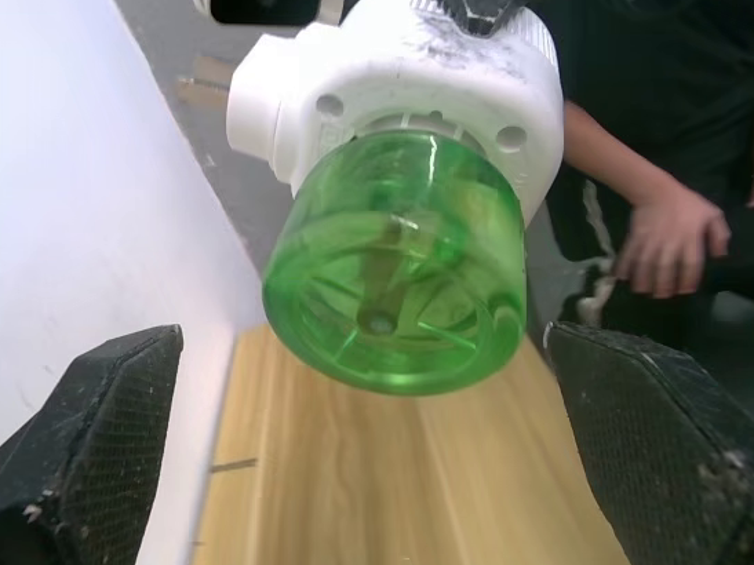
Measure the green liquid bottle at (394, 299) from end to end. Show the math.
Actual size ≈ 5.4 cm
Opposite edges: (394, 131), (394, 393)
Size in the image = 393 - 131 = 262 px
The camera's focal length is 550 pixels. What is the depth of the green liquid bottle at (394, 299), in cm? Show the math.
Depth = focal length × actual size / size in the image = 550 × 5.4 / 262 = 11.3 cm
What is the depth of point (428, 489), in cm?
35.2
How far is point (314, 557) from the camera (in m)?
0.347
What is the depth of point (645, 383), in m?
0.074
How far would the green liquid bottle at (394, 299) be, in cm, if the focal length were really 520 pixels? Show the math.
Depth = focal length × actual size / size in the image = 520 × 5.4 / 262 = 10.7 cm
